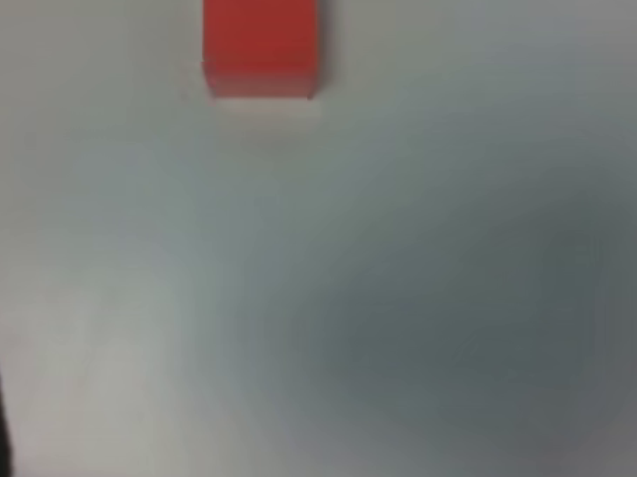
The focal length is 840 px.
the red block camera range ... 27.0 centimetres
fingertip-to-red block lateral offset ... 1.8 centimetres to the left
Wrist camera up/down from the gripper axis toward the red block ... up
